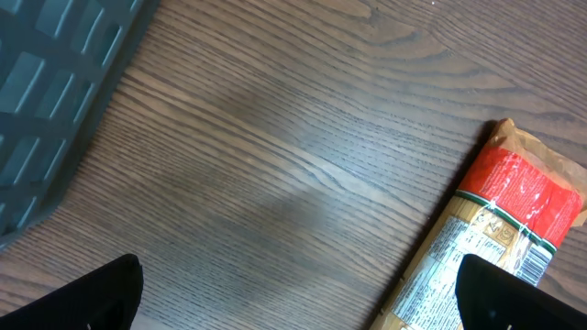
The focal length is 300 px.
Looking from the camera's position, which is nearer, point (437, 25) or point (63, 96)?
point (63, 96)

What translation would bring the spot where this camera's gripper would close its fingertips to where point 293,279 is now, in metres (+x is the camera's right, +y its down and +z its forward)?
(0.000, 0.052, 0.128)

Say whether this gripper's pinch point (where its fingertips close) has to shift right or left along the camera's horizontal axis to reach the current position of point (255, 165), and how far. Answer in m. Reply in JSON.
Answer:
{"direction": "left", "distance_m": 0.028}

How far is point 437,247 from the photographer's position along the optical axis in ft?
0.685

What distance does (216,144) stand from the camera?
0.220m

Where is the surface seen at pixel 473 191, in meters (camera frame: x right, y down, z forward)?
(0.127, 0.018, 0.210)

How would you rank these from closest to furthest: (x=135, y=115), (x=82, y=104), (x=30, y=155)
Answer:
(x=30, y=155) → (x=82, y=104) → (x=135, y=115)

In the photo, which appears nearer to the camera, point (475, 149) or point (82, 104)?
point (82, 104)

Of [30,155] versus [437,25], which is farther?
[437,25]

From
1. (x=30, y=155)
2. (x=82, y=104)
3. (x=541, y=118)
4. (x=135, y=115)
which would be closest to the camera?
(x=30, y=155)

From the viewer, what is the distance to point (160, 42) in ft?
0.712

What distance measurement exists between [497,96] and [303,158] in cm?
16.4

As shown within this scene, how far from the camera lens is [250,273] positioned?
0.221 meters

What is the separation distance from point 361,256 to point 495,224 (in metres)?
0.095

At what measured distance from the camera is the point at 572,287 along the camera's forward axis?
0.239 meters

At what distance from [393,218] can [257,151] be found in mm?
116

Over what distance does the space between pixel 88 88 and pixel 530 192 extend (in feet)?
0.949

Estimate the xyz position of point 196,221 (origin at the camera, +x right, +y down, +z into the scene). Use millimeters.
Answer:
(-72, 41, 219)

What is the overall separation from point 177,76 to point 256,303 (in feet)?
0.585

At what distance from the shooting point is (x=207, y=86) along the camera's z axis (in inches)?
8.64

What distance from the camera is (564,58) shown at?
0.240 m

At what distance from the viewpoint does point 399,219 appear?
0.229 metres

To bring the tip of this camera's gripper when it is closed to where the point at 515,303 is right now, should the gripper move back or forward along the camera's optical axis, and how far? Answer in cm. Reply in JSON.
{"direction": "back", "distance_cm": 2.8}

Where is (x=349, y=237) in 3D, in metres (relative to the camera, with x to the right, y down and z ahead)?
(0.042, 0.055, 0.227)

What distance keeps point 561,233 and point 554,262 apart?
0.044 metres

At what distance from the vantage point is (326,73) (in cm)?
22.6

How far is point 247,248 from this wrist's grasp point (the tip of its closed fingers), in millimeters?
134
